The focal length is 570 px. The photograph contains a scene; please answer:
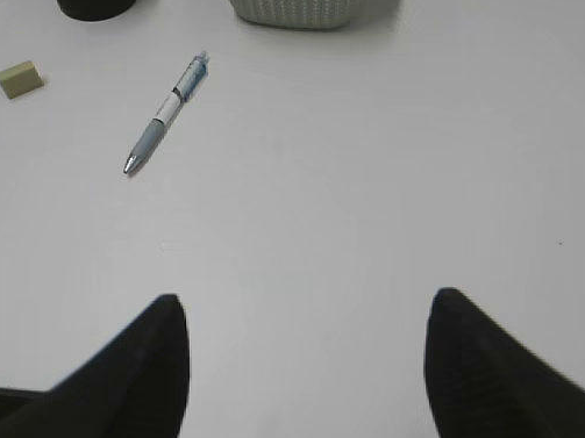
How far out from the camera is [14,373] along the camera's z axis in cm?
35.9

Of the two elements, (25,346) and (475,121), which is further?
(475,121)

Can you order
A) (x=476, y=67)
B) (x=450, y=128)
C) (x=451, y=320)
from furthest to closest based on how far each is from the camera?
(x=476, y=67)
(x=450, y=128)
(x=451, y=320)

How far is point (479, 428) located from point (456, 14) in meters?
0.524

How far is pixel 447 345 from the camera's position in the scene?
10.4 centimetres

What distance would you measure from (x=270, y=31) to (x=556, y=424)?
51.3cm

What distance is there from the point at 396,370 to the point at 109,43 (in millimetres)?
393

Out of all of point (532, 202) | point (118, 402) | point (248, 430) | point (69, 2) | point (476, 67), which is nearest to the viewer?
point (118, 402)

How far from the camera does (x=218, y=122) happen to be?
0.475 metres

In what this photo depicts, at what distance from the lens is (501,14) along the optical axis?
0.540m

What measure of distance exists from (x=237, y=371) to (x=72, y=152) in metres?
0.230

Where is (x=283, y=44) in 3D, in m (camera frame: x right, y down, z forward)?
(-0.008, -0.161, 0.528)

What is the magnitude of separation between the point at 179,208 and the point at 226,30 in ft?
0.681

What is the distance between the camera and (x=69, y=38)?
542 mm

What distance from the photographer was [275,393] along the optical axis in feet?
1.127

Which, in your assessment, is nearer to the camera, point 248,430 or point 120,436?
point 120,436

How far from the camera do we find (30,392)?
354 millimetres

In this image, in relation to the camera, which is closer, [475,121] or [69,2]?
[475,121]

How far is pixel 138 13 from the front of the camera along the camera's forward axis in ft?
1.839

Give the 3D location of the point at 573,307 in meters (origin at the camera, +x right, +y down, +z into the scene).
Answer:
(0.183, 0.058, 0.368)

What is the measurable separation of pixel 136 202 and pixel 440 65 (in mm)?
286

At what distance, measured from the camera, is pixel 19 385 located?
35.4 cm

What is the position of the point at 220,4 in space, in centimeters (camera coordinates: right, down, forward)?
(-7.0, -21.1, 56.5)
